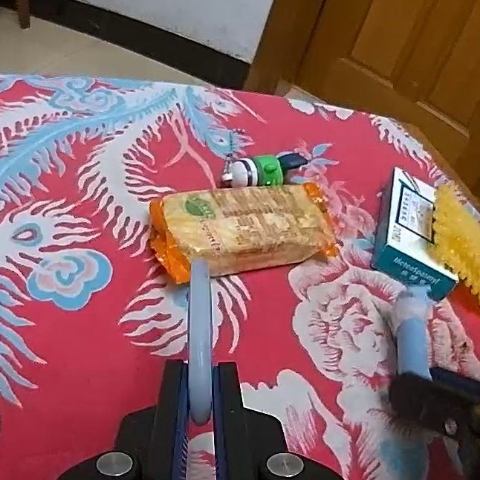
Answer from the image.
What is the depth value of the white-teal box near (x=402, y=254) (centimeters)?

23.4 centimeters.

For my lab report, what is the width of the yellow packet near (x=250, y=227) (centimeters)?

4.2 centimeters.

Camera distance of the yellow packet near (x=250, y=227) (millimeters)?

213 millimeters.

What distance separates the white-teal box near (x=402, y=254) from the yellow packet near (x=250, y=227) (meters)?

0.090 meters.

